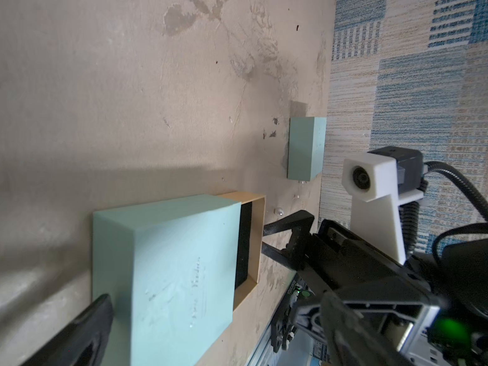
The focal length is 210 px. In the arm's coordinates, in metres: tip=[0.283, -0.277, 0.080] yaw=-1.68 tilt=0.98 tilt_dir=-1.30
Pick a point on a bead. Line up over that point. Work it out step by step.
Bead: at (278, 211)
Going straight down, the gripper lands at: (183, 283)
Gap right in the picture: about 0.227 m
Gap up in the picture: about -0.023 m (measured parallel to the ground, though from here the point appears above the landing spot)
Picture right, in the arm's axes = (cos(yaw), sin(yaw)) = (cos(-1.68), sin(-1.68)) = (-0.109, -0.994)
Picture up, in the arm's axes = (-sin(yaw), cos(yaw)) = (0.994, -0.109)
Move = gap right * picture right + gap up * picture up = 0.227 * (-0.109, -0.994) + (-0.023) * (0.994, -0.109) = (-0.048, -0.223) m
Goal = tip + move = (0.283, -0.277) + (-0.048, -0.223) = (0.235, -0.500) m
Length of the move = sqrt((-0.048)^2 + (-0.223)^2) = 0.228 m
Lined up before moving (within 0.02 m)? 0.228 >= 0.02, so no
